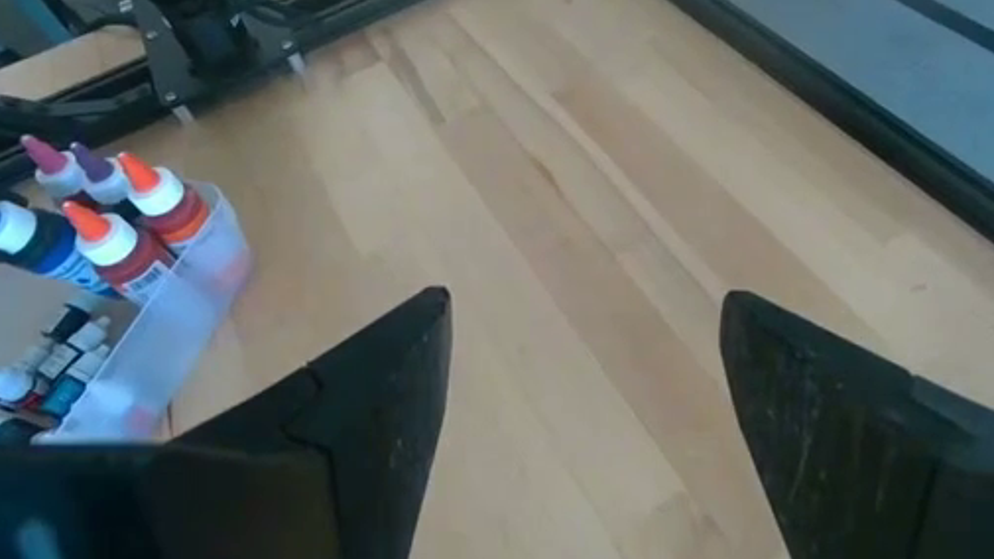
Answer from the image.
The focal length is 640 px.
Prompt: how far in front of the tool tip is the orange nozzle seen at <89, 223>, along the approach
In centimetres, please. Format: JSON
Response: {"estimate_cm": 23.0}

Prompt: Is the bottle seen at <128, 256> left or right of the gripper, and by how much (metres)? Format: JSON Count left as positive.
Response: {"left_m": 0.239}

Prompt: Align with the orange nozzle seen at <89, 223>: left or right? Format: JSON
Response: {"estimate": "left"}

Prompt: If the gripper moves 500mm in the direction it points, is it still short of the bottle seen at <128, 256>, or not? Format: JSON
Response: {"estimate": false}

